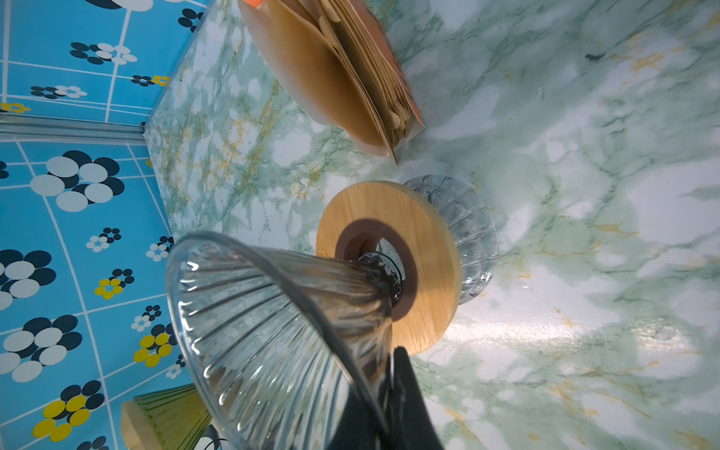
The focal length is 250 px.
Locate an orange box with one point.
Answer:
(338, 69)

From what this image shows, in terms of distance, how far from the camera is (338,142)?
0.289 meters

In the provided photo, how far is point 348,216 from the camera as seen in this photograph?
0.505 feet

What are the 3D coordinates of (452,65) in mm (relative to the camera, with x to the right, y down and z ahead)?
(59, -119, 207)

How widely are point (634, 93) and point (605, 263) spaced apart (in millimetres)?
103

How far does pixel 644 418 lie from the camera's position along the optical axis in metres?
0.175

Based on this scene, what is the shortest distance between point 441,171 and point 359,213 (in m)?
0.109

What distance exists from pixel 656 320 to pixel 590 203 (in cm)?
8.1

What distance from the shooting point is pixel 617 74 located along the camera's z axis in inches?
6.09

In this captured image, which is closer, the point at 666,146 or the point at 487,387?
the point at 666,146

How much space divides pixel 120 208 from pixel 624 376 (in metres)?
0.985

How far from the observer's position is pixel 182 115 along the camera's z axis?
0.505 m

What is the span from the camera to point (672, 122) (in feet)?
0.477

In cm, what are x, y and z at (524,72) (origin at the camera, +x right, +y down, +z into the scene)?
(10.3, -9.9, 18.1)

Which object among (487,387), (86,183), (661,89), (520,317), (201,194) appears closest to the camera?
(661,89)

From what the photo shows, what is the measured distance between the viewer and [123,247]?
64.2cm

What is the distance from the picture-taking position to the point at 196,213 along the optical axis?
0.547 metres

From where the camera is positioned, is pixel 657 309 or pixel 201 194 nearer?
pixel 657 309
